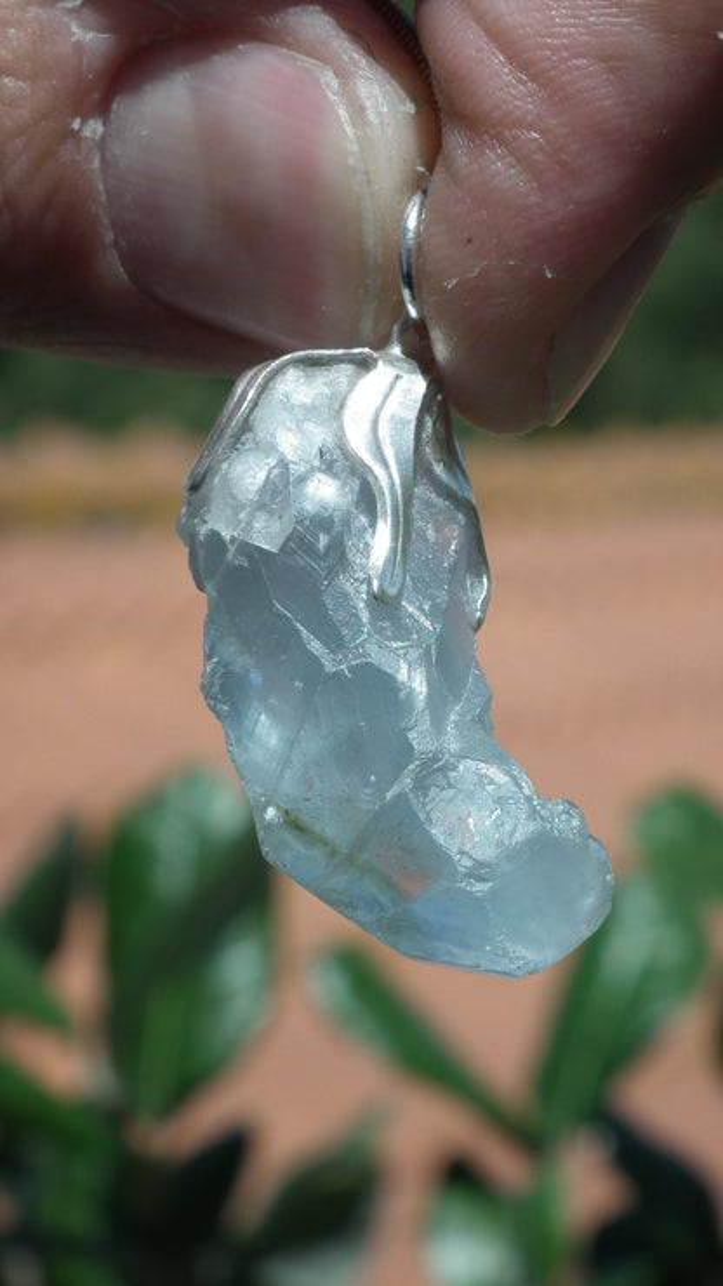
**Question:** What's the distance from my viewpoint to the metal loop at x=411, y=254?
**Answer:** 13.5 centimetres

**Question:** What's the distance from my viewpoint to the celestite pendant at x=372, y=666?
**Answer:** 12.8 centimetres

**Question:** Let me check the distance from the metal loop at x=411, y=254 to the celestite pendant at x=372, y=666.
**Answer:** 2.4 centimetres

